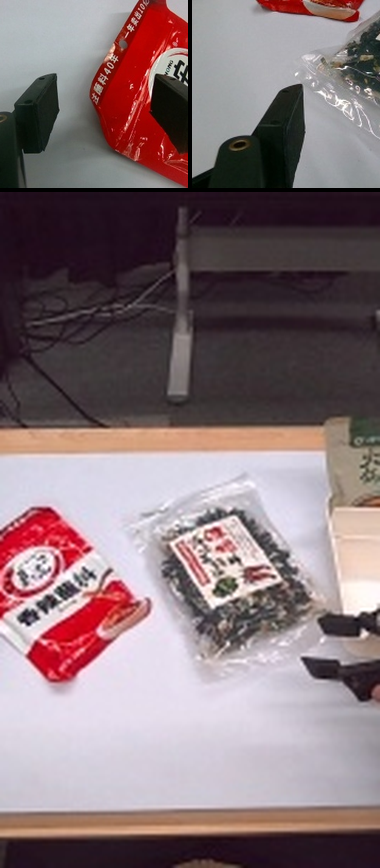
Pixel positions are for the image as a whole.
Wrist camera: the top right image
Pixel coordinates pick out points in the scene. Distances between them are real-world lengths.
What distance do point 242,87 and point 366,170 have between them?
0.149 m

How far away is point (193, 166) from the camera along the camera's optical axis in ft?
0.693

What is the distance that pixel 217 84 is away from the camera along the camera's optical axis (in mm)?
265

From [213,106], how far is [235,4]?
0.605 feet

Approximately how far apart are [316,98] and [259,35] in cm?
12.8

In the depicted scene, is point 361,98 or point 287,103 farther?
point 361,98

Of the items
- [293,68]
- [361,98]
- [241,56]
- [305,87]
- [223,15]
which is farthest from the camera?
[223,15]

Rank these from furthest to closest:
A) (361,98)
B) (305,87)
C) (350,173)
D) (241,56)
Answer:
1. (241,56)
2. (305,87)
3. (361,98)
4. (350,173)

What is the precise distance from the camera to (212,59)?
0.293 metres

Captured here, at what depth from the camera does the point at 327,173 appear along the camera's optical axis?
0.586 feet

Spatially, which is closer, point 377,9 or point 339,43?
point 339,43

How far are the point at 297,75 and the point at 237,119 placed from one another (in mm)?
73

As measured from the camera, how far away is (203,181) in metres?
0.071

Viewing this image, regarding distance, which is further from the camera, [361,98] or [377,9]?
[377,9]

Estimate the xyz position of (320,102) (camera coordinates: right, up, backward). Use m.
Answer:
(0.033, -0.008, -0.221)

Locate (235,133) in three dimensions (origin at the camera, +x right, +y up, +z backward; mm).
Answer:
(-44, -35, -222)

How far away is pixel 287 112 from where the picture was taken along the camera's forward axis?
81 mm

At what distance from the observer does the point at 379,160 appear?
0.571 feet

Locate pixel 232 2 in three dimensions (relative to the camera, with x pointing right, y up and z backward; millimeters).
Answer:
(-78, 138, -366)

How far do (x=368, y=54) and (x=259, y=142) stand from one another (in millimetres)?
173

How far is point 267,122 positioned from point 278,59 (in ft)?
0.651

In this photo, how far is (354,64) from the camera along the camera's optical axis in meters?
0.212

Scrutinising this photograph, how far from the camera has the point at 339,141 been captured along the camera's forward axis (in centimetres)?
19.2
